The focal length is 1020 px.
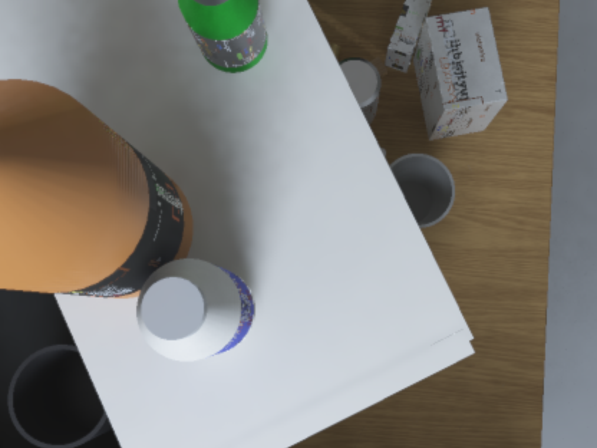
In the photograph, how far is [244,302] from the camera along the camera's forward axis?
582mm

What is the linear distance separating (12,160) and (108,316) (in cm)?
29.0

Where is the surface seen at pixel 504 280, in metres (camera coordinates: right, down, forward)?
(0.228, 0.063, 1.120)

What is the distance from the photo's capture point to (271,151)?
66.6cm

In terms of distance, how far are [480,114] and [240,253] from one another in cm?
44.5

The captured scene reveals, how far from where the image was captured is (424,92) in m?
1.101

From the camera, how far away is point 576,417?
1864 millimetres

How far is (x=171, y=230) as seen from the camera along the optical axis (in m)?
0.582

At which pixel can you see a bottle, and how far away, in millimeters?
(194,310), 497 millimeters

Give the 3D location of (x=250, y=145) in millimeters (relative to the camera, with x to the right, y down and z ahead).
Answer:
(-31, -51, 667)

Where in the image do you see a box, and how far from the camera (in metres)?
[411,23], 1.073 metres

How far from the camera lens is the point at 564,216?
1.898 m

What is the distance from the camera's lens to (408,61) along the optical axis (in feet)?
3.583

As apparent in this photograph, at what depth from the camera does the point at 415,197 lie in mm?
1128
